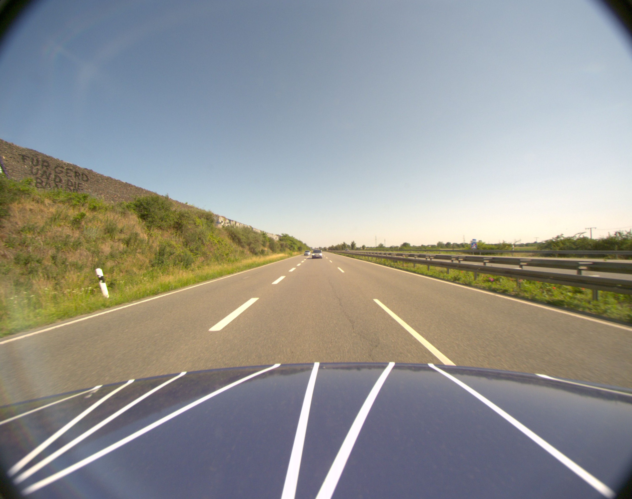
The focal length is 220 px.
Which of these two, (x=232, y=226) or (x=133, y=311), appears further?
(x=232, y=226)

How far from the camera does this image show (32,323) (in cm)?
520

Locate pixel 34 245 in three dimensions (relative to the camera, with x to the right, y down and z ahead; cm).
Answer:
(-1115, -24, 875)

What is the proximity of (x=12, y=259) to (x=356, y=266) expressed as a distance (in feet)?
59.1

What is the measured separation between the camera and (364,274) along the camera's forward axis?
13105 mm

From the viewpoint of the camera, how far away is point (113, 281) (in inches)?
414

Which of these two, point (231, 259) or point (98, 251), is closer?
point (98, 251)

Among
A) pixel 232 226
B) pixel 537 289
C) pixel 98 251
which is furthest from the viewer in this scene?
pixel 232 226

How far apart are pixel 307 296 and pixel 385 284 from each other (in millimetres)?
3479

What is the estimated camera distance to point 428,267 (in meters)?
13.3

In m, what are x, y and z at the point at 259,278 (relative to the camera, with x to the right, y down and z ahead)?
(-3.57, 1.63, 13.63)

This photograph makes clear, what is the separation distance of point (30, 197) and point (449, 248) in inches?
1727

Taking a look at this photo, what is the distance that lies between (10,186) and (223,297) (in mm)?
10811

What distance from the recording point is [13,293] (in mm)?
7188

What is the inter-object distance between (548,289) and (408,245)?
5935cm

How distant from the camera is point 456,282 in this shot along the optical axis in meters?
9.34

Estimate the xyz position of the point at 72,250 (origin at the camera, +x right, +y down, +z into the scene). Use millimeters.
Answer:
(-11205, -49, 10149)

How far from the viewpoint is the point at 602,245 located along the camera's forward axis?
74.4 feet

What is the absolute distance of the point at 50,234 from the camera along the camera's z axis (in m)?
10.0

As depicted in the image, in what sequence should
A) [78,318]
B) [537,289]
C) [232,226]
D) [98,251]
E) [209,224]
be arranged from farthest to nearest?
1. [232,226]
2. [209,224]
3. [98,251]
4. [537,289]
5. [78,318]

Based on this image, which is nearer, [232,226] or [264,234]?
[232,226]

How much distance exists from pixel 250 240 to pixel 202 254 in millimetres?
15343

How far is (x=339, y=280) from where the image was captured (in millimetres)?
11209
